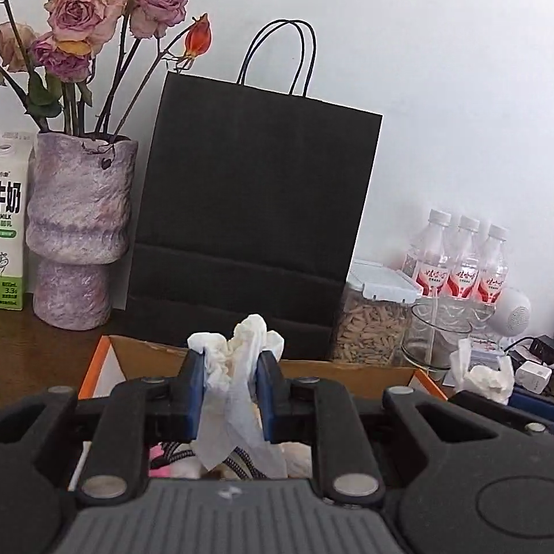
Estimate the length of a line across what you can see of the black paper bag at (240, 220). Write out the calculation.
True span ≈ 24.8 cm
Edge pixels: (141, 202), (354, 241)
Apparent span = √((354 - 141)² + (241 - 202)²) = 217 px
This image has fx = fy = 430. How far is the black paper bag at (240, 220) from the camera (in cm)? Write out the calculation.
Distance = focal length · true span / apparent span = 430 · 24.8 / 217 = 49.1 cm
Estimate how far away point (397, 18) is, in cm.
52.1
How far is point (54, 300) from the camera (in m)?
0.500
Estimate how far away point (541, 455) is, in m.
0.056
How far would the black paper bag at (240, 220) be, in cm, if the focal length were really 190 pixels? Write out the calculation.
Distance = focal length · true span / apparent span = 190 · 24.8 / 217 = 21.7 cm
